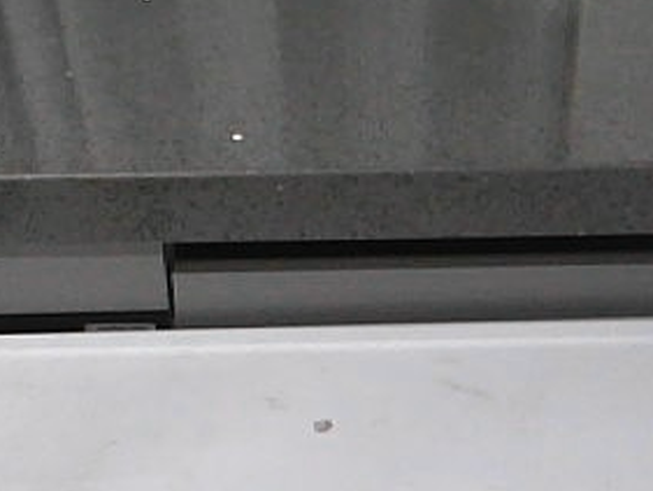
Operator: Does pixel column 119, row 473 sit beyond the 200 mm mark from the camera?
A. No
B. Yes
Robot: B.
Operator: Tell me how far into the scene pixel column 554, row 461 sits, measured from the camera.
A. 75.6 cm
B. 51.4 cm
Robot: B.
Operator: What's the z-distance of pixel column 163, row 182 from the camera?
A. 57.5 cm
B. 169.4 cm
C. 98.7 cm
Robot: A.
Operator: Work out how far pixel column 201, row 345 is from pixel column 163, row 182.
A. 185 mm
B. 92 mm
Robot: B.
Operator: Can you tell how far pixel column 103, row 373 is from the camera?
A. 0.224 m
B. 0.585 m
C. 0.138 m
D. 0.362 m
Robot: B.
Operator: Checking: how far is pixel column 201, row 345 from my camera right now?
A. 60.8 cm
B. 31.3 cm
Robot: A.
